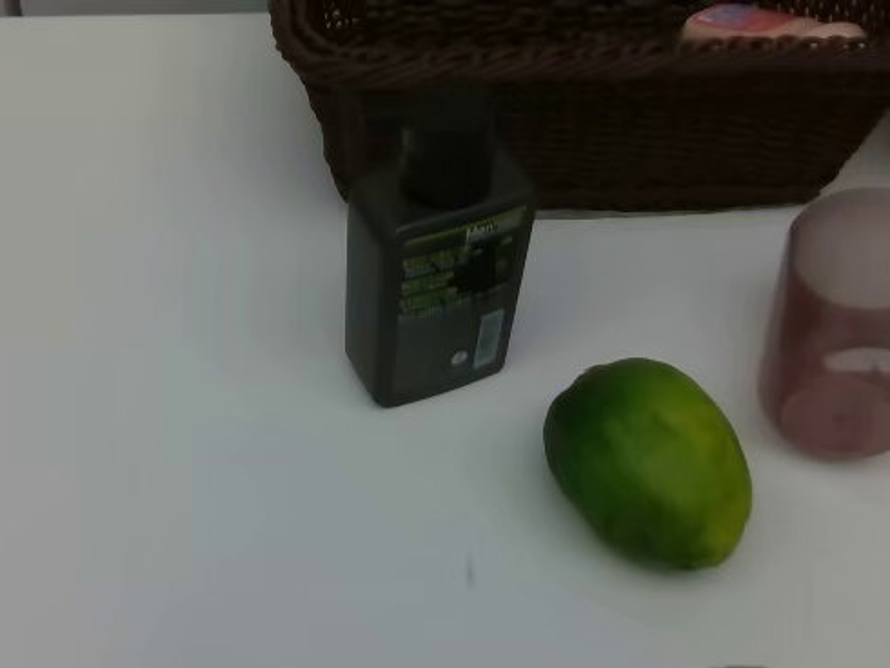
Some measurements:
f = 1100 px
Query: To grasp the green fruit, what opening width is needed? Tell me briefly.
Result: 51 millimetres, roughly.
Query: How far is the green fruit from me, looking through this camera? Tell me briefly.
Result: Somewhere near 328 millimetres.
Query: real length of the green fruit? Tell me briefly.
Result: I'd guess 72 millimetres.
